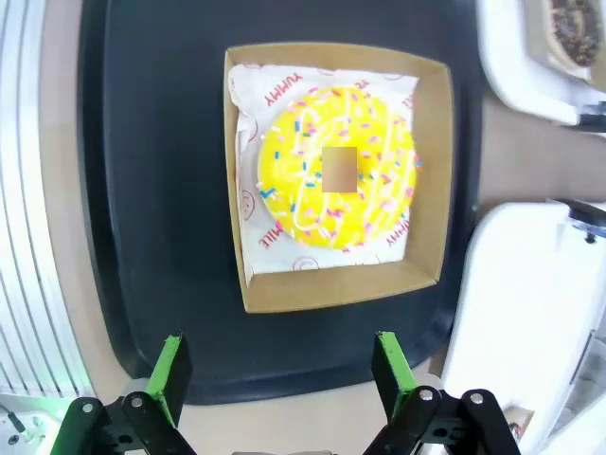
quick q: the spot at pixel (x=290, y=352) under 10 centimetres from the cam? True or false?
false

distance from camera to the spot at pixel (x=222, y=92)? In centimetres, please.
18.6

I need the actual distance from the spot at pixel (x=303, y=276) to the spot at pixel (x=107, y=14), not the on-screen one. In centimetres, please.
21.2

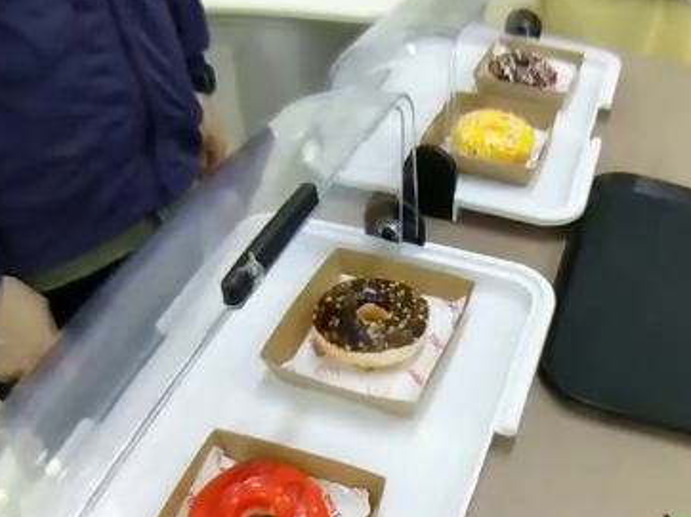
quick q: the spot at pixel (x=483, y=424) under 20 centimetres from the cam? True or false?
false

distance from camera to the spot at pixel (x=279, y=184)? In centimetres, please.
42.2

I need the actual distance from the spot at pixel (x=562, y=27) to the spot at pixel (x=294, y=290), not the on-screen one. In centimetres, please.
106.0

